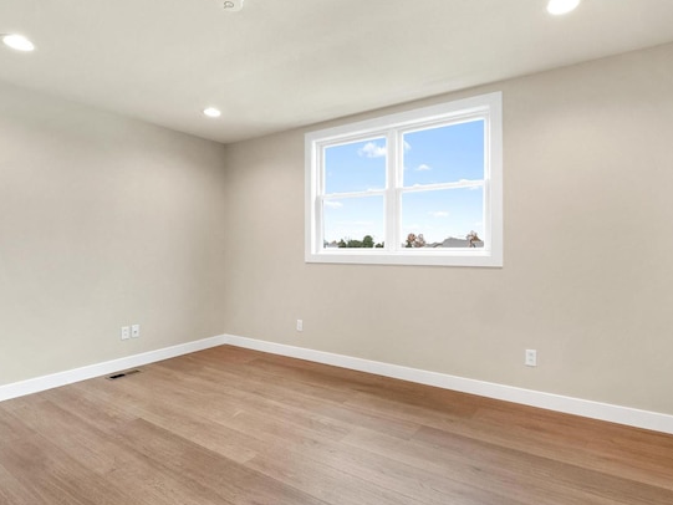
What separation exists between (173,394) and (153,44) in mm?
2633

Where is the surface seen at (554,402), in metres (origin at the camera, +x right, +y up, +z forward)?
(1.63, -1.12, 2.70)

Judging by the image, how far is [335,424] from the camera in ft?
8.29

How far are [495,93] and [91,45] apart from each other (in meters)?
2.95

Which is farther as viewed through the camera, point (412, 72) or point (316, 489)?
point (412, 72)

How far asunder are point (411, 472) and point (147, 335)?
10.4 ft

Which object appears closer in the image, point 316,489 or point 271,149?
point 316,489

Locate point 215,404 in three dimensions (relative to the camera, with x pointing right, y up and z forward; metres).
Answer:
(-0.94, -1.19, 2.87)

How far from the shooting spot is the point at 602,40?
2.34 meters

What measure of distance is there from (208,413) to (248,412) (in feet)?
0.95

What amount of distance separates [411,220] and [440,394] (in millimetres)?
1573

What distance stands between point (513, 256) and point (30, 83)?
4148 millimetres

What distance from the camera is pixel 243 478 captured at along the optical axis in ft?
6.31

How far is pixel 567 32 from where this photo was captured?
2268 mm

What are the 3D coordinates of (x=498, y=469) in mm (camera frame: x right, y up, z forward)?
(883, -1184, 1971)

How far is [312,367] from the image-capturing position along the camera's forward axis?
3.78m

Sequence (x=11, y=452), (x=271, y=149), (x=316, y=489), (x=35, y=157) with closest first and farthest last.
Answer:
(x=316, y=489) < (x=11, y=452) < (x=35, y=157) < (x=271, y=149)

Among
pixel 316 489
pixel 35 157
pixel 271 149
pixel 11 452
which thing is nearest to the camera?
pixel 316 489

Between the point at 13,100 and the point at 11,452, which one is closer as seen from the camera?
the point at 11,452

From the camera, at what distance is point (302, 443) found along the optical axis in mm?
2279

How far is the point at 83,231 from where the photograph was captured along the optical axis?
3496 mm

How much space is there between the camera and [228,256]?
4.81 m

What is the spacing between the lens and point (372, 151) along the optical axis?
149 inches
